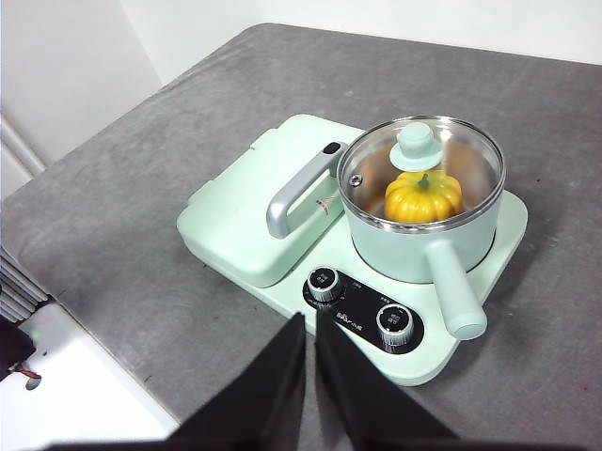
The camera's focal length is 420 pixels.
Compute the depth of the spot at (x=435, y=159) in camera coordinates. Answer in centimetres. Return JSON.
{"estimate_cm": 39.1}

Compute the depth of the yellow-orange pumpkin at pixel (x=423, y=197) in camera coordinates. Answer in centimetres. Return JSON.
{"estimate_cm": 43.6}

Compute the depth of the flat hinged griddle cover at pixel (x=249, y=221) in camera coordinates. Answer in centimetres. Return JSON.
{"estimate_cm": 49.2}

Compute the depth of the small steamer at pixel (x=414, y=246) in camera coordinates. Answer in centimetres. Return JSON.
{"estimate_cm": 38.6}

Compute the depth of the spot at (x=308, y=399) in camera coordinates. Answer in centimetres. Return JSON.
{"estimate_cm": 43.4}

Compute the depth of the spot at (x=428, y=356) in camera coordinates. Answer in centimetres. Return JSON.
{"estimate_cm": 37.9}

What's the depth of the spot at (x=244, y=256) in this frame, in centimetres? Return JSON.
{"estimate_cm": 46.0}

